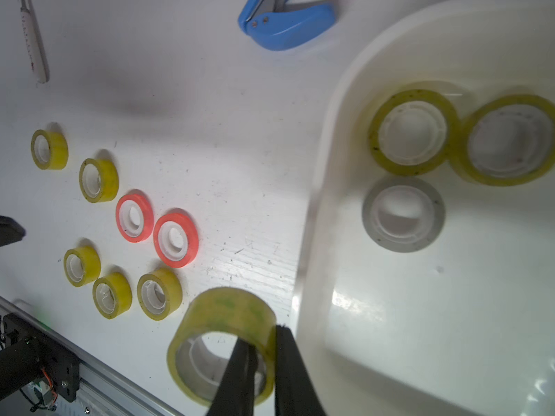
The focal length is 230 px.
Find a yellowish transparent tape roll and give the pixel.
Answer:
(224,317)

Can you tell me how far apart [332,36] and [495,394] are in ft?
0.839

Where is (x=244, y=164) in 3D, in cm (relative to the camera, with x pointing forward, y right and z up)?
(20.7, -3.0, 3.7)

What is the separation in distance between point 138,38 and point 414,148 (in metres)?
0.272

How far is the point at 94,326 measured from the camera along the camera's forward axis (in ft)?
1.018

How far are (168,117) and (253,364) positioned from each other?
224 mm

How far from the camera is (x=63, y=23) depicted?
26.0 cm

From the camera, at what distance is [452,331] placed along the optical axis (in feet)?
0.560

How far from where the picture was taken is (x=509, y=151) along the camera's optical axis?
14.2cm

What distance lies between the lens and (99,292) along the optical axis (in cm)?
27.4

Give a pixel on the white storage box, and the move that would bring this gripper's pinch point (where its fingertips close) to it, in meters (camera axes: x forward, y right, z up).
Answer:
[316, 223], offset (0.033, 0.027, 0.042)

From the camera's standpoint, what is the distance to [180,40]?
213mm

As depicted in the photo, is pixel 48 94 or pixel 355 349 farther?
pixel 48 94

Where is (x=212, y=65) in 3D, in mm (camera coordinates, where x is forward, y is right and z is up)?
(205, -59, 120)

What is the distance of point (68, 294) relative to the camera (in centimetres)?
32.2

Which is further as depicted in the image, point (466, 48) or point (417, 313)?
point (417, 313)

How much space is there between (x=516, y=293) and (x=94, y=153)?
1.329 feet

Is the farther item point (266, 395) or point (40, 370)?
point (40, 370)

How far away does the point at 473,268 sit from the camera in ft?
0.531
